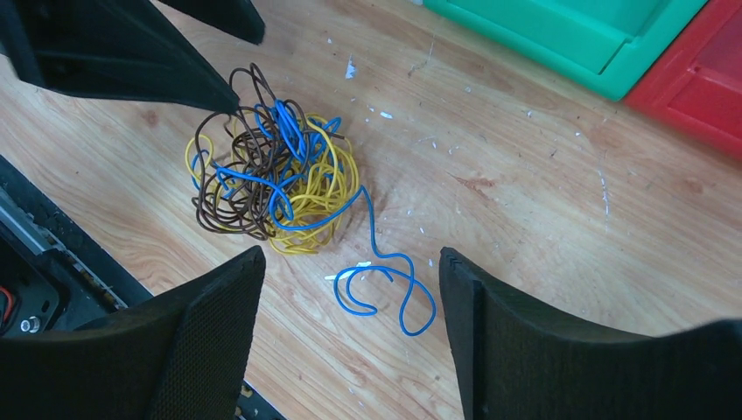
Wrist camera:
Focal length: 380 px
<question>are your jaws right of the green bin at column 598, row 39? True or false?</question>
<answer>False</answer>
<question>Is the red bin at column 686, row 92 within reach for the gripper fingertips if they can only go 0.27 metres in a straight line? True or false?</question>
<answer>True</answer>
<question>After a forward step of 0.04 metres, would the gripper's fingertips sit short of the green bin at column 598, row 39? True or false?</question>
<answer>True</answer>
